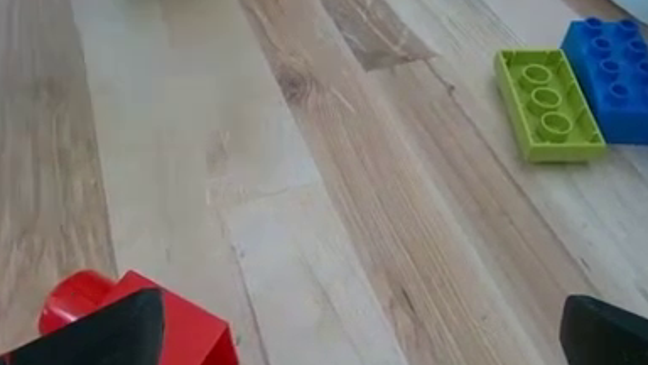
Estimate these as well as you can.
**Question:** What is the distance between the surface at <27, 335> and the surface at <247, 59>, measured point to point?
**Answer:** Close to 164 mm.

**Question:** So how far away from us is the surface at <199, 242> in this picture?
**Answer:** That's 211 mm.

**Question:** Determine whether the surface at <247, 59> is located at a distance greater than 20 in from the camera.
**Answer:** no

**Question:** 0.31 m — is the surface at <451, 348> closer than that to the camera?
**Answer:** yes

